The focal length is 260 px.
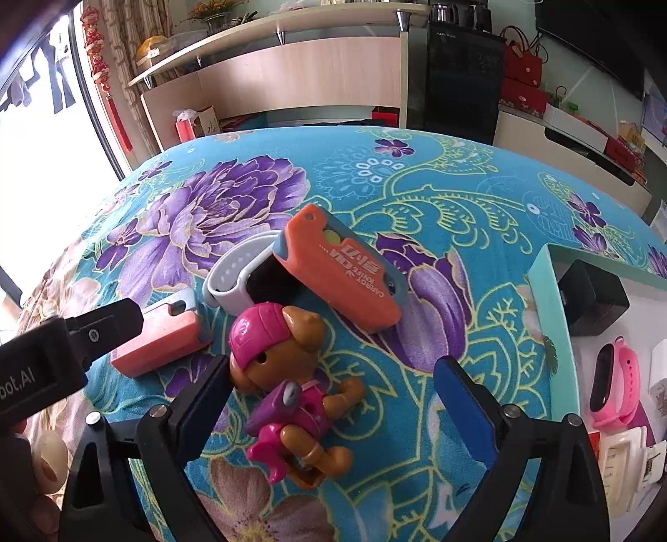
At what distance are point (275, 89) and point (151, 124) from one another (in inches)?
27.64

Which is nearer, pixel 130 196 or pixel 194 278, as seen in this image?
pixel 194 278

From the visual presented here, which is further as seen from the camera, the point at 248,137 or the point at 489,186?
the point at 248,137

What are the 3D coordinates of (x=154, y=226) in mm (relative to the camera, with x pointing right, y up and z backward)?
(-182, 62, -210)

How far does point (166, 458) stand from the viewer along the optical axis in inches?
1.78

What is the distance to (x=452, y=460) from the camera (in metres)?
0.09

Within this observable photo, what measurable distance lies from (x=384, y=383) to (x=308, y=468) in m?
0.05

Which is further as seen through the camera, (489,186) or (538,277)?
(489,186)

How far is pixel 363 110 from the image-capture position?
3.899ft

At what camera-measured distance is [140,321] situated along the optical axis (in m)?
0.10

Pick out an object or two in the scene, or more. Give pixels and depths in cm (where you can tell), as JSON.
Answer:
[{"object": "floral tabletop", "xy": [438, 188], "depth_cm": 19.8}, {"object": "white band", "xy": [234, 279]}, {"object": "toy dog", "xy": [292, 392], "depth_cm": 8.6}]

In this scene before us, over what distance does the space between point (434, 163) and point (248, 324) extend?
9.07 inches

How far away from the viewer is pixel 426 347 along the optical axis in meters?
0.12

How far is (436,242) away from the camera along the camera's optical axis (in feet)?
0.54

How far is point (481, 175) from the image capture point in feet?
0.68

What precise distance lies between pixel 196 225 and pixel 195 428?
18.2 centimetres

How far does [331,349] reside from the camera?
0.420 feet

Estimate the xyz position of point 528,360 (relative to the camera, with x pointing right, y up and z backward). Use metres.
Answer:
(0.110, -0.041, -0.108)
